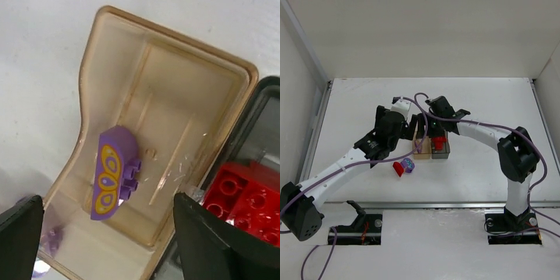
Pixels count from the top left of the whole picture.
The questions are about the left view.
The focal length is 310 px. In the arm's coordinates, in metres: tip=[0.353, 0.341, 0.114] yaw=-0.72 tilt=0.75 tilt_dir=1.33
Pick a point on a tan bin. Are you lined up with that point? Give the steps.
Tan bin: pixel (179, 74)
Where the gripper would land, going straight down: (157, 164)
Error right in the picture ≈ 0.015 m
Error up in the picture ≈ 0.061 m
Picture right, in the arm's axes = (cos(yaw), sin(yaw)) = (cos(-0.72), sin(-0.72)) = (0.752, -0.659)
Picture up, in the arm's axes = (-sin(yaw), cos(yaw)) = (0.659, 0.752)
Move = error right · picture right + error up · picture up = 0.015 · (0.752, -0.659) + 0.061 · (0.659, 0.752) = (0.051, 0.036) m
Target = tip + move = (0.353, 0.341) + (0.051, 0.036) = (0.404, 0.377) m
Length of the move = √(0.051² + 0.036²) = 0.062 m
Lined up (within 0.02 m)? 0.062 ≥ 0.02, so no
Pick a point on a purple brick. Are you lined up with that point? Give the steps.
Purple brick: pixel (113, 173)
Where the gripper would land, going straight down: (157, 164)
Error right in the picture ≈ -0.019 m
Error up in the picture ≈ -0.001 m
Picture right, in the arm's axes = (cos(yaw), sin(yaw)) = (cos(-0.72), sin(-0.72)) = (0.752, -0.659)
Picture up, in the arm's axes = (-sin(yaw), cos(yaw)) = (0.659, 0.752)
Move = error right · picture right + error up · picture up = -0.019 · (0.752, -0.659) + (-0.001) · (0.659, 0.752) = (-0.015, 0.012) m
Target = tip + move = (0.353, 0.341) + (-0.015, 0.012) = (0.338, 0.353) m
Length of the move = √((-0.015)² + 0.012²) = 0.019 m
Lined up (within 0.02 m)? 0.019 < 0.02, so yes
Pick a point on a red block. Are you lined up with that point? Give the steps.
Red block: pixel (269, 207)
Where the gripper would land, going straight down: (157, 164)
Error right in the picture ≈ 0.072 m
Error up in the picture ≈ -0.008 m
Picture right, in the arm's axes = (cos(yaw), sin(yaw)) = (cos(-0.72), sin(-0.72)) = (0.752, -0.659)
Picture up, in the arm's axes = (-sin(yaw), cos(yaw)) = (0.659, 0.752)
Move = error right · picture right + error up · picture up = 0.072 · (0.752, -0.659) + (-0.008) · (0.659, 0.752) = (0.049, -0.053) m
Target = tip + move = (0.353, 0.341) + (0.049, -0.053) = (0.402, 0.288) m
Length of the move = √(0.049² + (-0.053)²) = 0.072 m
Lined up (within 0.02 m)? 0.072 ≥ 0.02, so no
